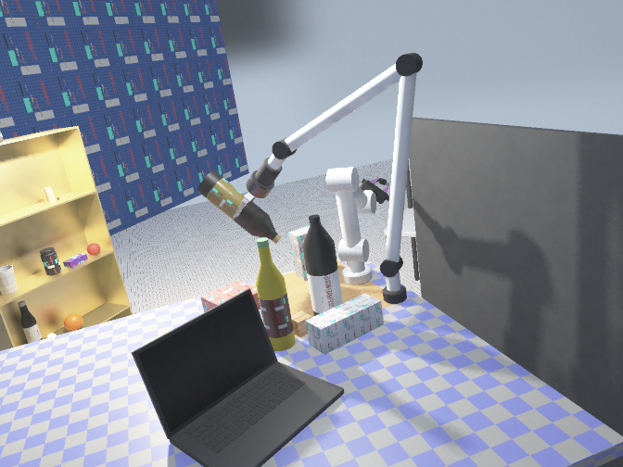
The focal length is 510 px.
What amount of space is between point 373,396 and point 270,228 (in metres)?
0.708

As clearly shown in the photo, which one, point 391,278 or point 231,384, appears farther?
point 391,278

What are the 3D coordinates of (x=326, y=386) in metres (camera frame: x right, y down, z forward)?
(0.034, 0.345, 1.144)

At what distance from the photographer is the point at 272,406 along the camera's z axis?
110.4cm

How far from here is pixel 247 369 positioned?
47.59 inches

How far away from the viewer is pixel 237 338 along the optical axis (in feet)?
3.941

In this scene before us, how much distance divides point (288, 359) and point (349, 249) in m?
0.464

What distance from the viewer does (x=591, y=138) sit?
44.55 inches

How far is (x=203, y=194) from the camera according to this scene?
5.385 ft

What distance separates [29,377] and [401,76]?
1290 mm

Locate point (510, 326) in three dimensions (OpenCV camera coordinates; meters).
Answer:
(0.606, 0.284, 1.572)

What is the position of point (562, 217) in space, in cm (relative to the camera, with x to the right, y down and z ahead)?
(61.3, -4.0, 126.6)

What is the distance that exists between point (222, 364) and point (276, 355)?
19.4 cm

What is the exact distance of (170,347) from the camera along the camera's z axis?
108.2cm

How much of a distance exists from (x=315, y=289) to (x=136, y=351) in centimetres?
52.6

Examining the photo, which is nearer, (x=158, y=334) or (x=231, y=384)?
(x=231, y=384)

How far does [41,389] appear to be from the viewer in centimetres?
132.6

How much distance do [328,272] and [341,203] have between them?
285mm

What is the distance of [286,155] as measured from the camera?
1443mm

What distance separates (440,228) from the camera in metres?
1.813
